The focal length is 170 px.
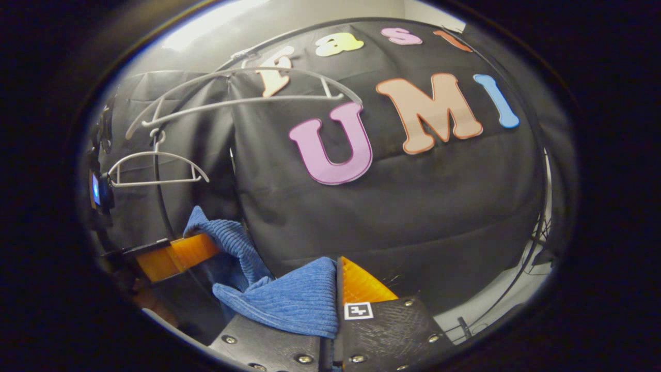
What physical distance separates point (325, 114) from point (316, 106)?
0.198 ft

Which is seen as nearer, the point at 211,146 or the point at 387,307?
the point at 387,307

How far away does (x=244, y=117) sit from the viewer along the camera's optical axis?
26.16 inches

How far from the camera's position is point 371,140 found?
51.6cm

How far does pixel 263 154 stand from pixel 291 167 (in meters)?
0.158

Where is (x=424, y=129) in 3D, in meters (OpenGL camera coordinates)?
(0.300, 0.221, -0.446)

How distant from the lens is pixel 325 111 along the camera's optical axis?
1.826ft

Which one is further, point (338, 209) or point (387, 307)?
point (338, 209)

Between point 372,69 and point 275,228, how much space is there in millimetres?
837

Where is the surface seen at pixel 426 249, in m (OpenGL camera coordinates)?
(0.343, -0.245, -0.496)

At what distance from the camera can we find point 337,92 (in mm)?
524

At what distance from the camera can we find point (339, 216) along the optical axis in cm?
58.5

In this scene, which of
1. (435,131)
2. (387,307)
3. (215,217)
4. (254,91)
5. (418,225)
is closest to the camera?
(387,307)

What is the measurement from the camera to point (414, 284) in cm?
52.0

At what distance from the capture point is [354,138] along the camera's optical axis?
0.533 metres

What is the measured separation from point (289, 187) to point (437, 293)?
0.857m

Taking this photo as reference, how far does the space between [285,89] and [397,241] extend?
0.831 meters

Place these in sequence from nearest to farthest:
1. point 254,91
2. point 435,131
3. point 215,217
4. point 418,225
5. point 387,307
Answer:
point 387,307 → point 435,131 → point 418,225 → point 215,217 → point 254,91

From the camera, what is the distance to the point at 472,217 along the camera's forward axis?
0.428 metres

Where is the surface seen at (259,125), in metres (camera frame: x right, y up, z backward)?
(-0.330, 0.333, -0.651)

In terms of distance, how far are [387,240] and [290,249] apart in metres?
0.404

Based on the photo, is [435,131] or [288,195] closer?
[435,131]

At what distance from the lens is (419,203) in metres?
0.492
